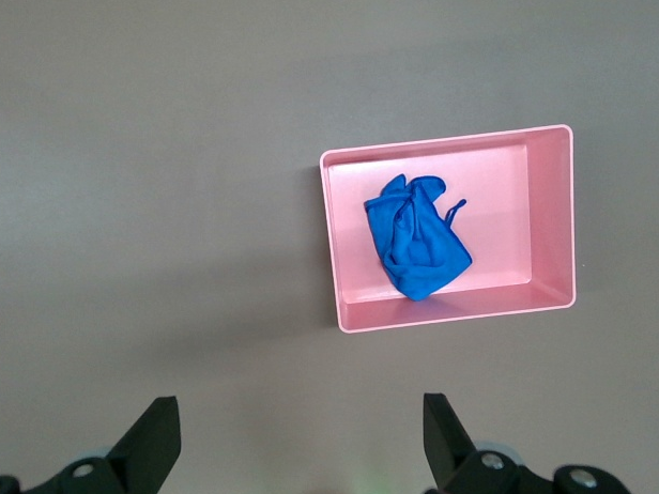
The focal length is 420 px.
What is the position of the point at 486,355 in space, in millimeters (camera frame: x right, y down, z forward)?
(253, 176, 666)

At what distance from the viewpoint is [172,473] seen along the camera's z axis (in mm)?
695

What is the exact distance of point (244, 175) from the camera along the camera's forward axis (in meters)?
0.618

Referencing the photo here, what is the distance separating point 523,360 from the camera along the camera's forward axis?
0.668 metres

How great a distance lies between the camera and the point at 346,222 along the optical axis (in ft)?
2.078

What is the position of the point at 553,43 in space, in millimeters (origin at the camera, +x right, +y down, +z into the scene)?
(322, -293, 592)

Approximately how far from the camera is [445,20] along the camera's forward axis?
0.587 meters

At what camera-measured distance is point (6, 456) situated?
687 millimetres

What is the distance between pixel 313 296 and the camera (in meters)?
0.648

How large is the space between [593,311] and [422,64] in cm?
47.0

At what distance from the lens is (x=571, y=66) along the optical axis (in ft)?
1.961

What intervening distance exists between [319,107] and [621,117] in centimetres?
44.6

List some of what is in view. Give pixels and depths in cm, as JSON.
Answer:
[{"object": "bin", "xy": [545, 207], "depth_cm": 59.5}, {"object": "cloth", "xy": [414, 245], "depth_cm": 61.5}, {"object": "table", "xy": [301, 405], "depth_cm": 67.7}]

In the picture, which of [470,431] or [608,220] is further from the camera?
[470,431]

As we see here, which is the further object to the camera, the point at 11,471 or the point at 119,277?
the point at 11,471

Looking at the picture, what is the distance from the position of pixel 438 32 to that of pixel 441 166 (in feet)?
0.616

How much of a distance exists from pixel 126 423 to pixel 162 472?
653mm

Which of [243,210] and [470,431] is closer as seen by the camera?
[243,210]
